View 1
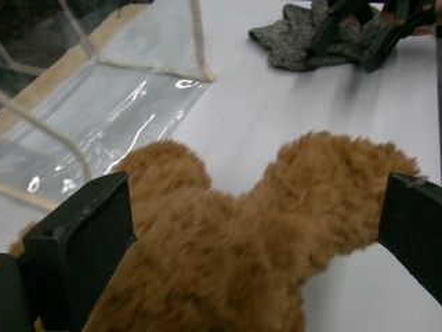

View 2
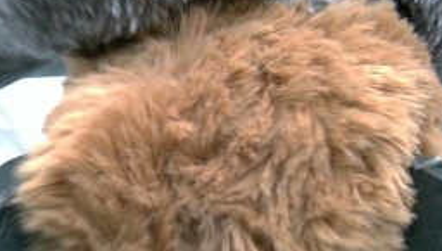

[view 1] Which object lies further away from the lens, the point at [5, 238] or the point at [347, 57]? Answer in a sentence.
Of the point at [5, 238] and the point at [347, 57], the more remote from the camera is the point at [347, 57].
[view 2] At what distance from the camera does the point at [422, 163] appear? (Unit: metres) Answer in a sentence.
Relative to the camera, the point at [422, 163] sits at a depth of 0.083 m.
